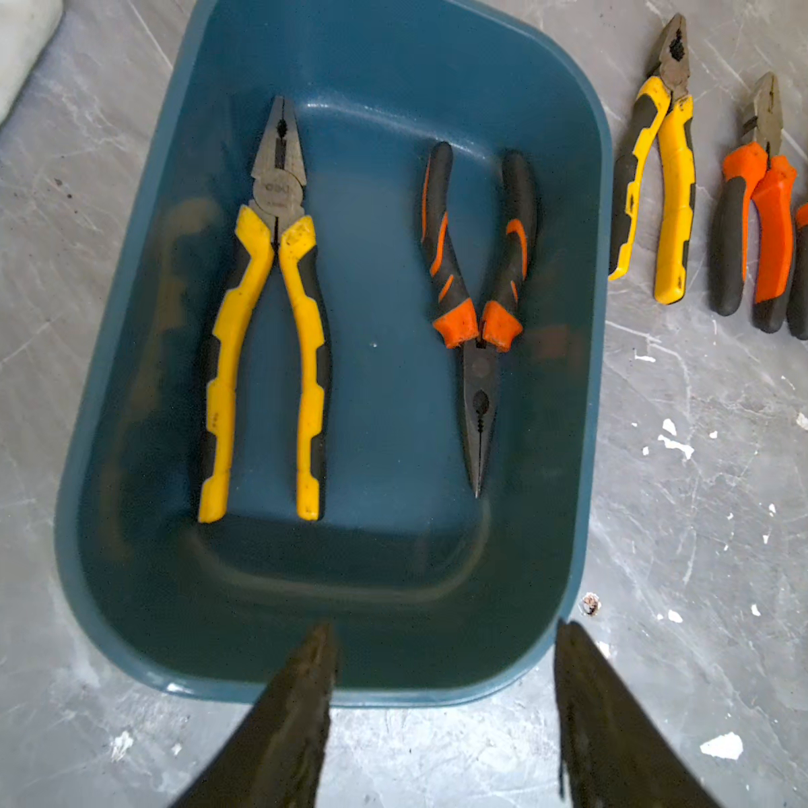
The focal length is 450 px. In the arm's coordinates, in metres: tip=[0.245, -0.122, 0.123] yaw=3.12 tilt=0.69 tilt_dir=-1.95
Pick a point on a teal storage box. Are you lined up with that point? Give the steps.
Teal storage box: at (442, 576)
Where the gripper would land, going straight down: (371, 555)
Gap right in the image ~ 0.032 m
Gap up in the image ~ -0.009 m
Image right, in the arm's axes = (cos(yaw), sin(yaw)) = (cos(3.12), sin(3.12)) = (-1.000, 0.022)
Image up, in the arm's axes = (-sin(yaw), cos(yaw)) = (-0.022, -1.000)
Move = gap right * image right + gap up * image up = 0.032 * (-1.000, 0.022) + (-0.009) * (-0.022, -1.000) = (-0.032, 0.010) m
Goal = tip + move = (0.245, -0.122) + (-0.032, 0.010) = (0.213, -0.112) m
Distance to move = sqrt((-0.032)**2 + 0.010**2) = 0.034 m
Lined up (within 0.02 m)? 0.034 >= 0.02, so no
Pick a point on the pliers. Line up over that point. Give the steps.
Pliers: at (271, 225)
Where the gripper would land, going straight down: (371, 555)
Gap right in the image ~ -0.048 m
Gap up in the image ~ 0.134 m
Image right, in the arm's axes = (cos(yaw), sin(yaw)) = (cos(3.12), sin(3.12)) = (-1.000, 0.022)
Image up, in the arm's axes = (-sin(yaw), cos(yaw)) = (-0.022, -1.000)
Move = gap right * image right + gap up * image up = -0.048 * (-1.000, 0.022) + 0.134 * (-0.022, -1.000) = (0.045, -0.135) m
Goal = tip + move = (0.245, -0.122) + (0.045, -0.135) = (0.290, -0.257) m
Distance to move = sqrt(0.045**2 + (-0.135)**2) = 0.142 m
Lined up already (within 0.02 m)? 0.142 >= 0.02, so no
